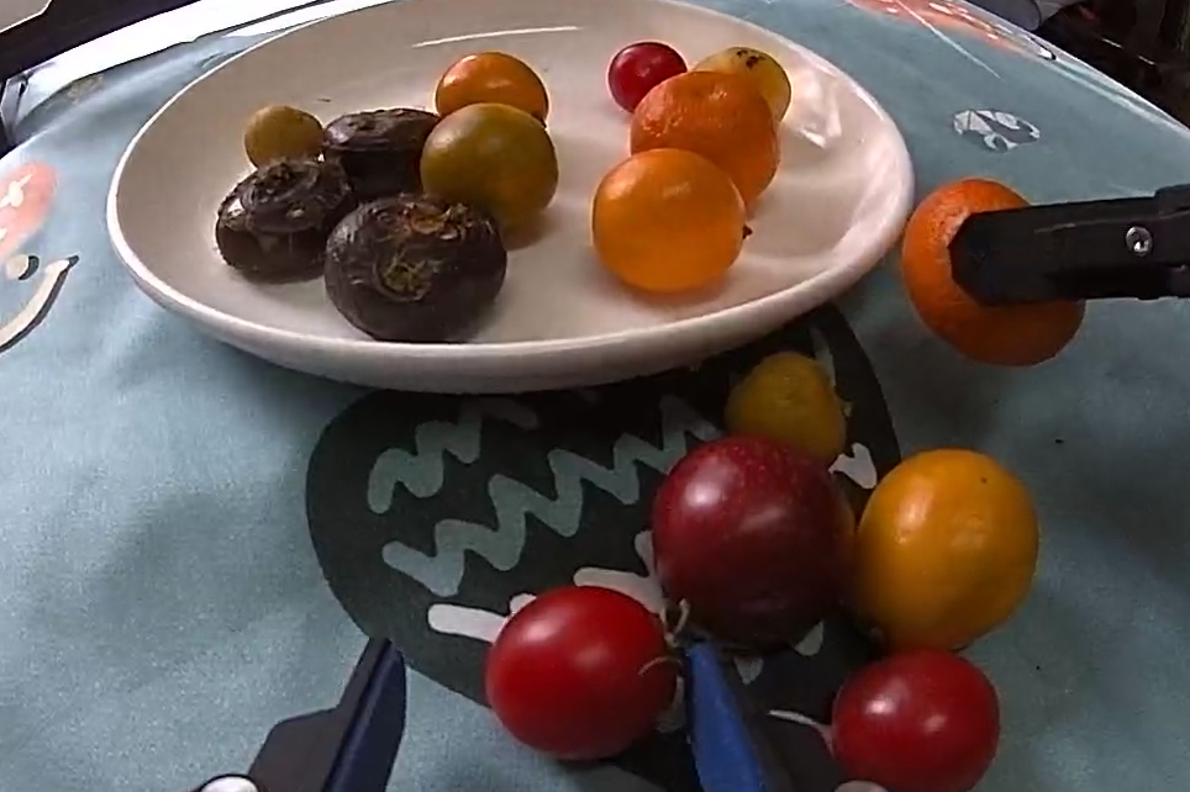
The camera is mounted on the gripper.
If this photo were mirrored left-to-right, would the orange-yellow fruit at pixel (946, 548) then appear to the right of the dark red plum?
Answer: No.
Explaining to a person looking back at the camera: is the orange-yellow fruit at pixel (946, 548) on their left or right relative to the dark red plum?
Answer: Left.
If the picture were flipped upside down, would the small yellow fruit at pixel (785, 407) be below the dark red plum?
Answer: Yes.
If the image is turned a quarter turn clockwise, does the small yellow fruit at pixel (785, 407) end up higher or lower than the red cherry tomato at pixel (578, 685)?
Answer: Lower.
